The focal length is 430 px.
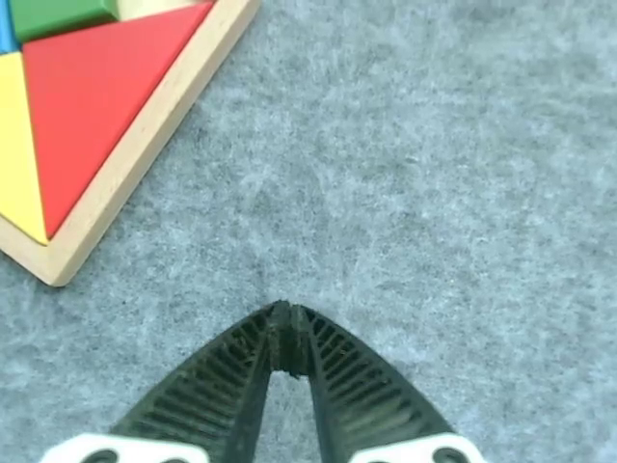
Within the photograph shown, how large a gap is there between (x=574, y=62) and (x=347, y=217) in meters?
0.090

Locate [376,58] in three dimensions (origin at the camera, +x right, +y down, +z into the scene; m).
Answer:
(0.019, -0.059, 0.149)

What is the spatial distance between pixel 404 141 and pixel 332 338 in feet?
0.237

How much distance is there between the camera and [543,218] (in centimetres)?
14.0

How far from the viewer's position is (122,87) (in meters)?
0.145

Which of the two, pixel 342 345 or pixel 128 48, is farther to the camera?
pixel 128 48

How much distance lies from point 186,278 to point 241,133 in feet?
0.174

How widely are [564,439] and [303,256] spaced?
0.098m

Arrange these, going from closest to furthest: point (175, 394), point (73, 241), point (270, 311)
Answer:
point (175, 394), point (270, 311), point (73, 241)

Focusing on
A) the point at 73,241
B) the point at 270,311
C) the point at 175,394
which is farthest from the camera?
the point at 73,241

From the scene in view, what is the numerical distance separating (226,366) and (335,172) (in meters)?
0.074

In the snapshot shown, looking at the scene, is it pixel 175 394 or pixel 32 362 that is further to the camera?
pixel 32 362

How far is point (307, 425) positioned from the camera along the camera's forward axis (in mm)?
140

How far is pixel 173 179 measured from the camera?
0.151m

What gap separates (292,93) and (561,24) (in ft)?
0.303

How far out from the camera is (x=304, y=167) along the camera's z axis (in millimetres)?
147

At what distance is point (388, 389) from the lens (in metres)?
0.091

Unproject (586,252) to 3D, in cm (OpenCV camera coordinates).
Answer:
(8.4, 0.6, 13.8)

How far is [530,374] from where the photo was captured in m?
0.136

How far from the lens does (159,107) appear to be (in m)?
0.144

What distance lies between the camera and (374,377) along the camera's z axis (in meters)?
0.095

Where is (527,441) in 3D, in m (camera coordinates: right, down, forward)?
(0.064, 0.064, 0.134)

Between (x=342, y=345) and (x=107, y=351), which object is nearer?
(x=342, y=345)
